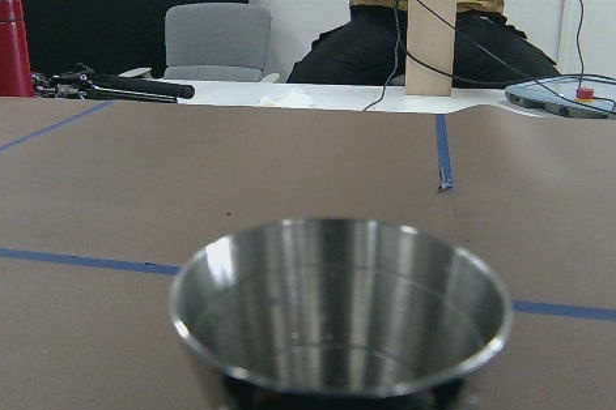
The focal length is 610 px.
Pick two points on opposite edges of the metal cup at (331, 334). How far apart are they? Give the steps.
True size ~ 4.4 cm
Opposite edges: (178, 334), (508, 334)
Apparent size = 508 - 178 = 330 px
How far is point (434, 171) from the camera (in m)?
0.495
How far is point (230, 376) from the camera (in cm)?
7.3
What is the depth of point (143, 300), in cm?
30.9
